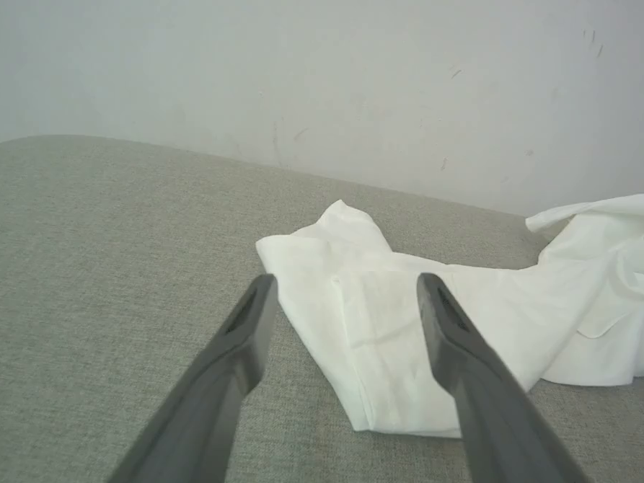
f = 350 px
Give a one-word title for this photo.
Cloth
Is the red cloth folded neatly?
The cloth is white, not red, and it lies loosely folded and rumpled.
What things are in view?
White cloth, grey fabric surface, pale wall, two gripper fingers
Which of the two, the spot at [252, 365] or the wall at [363, 68], is further from the camera?
The wall at [363, 68], it's more distant.
